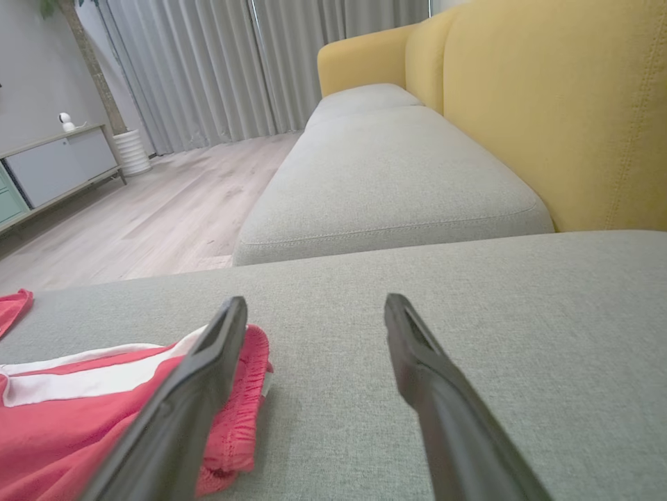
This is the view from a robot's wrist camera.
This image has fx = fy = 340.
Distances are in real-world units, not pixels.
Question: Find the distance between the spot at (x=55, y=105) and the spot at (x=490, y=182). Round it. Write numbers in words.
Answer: Three hundred thirty-six centimetres

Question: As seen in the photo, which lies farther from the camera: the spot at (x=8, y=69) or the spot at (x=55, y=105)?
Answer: The spot at (x=55, y=105)

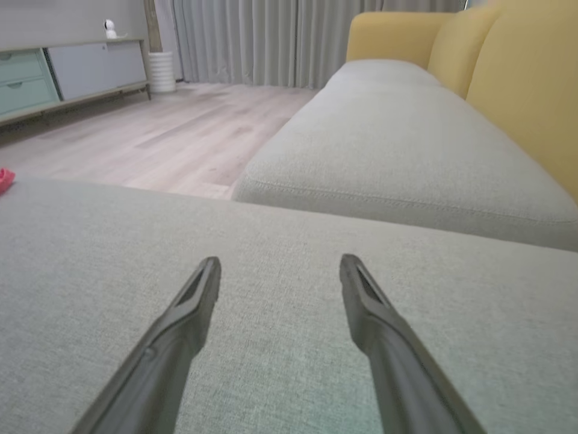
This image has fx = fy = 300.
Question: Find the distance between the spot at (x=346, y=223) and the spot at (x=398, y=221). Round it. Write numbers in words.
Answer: Sixteen centimetres

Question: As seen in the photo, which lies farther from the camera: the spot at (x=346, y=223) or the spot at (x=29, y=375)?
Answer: The spot at (x=346, y=223)

